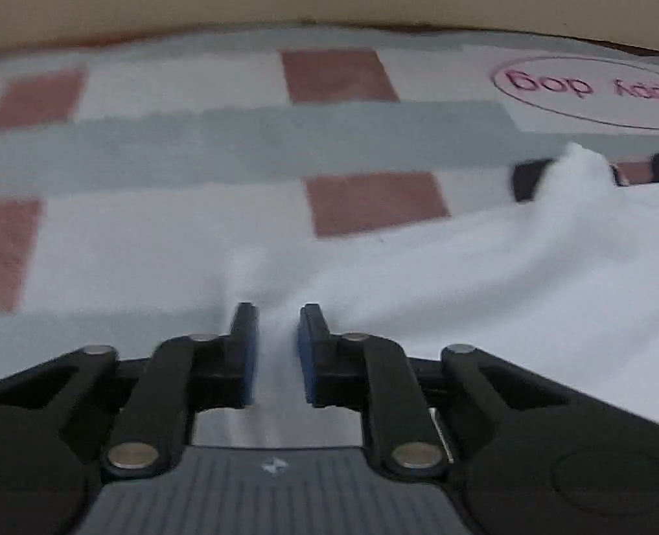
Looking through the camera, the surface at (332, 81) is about 0.282 m away.
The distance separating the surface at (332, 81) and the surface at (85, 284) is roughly 0.189 m.
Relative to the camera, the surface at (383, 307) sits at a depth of 0.171 m.
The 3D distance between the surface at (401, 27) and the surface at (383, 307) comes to 0.266 m.
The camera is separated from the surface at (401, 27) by 0.342 m.
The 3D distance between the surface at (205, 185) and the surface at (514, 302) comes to 0.147 m.
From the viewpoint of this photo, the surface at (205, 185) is 0.222 m away.
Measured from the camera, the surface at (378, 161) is 0.240 m away.
